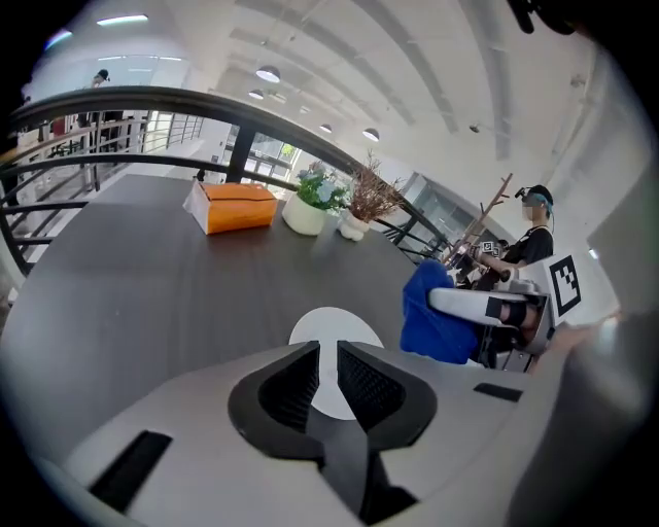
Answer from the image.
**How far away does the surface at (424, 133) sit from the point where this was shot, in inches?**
130.5

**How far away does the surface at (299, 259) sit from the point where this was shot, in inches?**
12.5

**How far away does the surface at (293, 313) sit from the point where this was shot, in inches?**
8.4

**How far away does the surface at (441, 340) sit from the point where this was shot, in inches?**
5.2

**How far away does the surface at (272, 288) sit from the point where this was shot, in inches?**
9.0

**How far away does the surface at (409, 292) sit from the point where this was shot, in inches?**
6.1

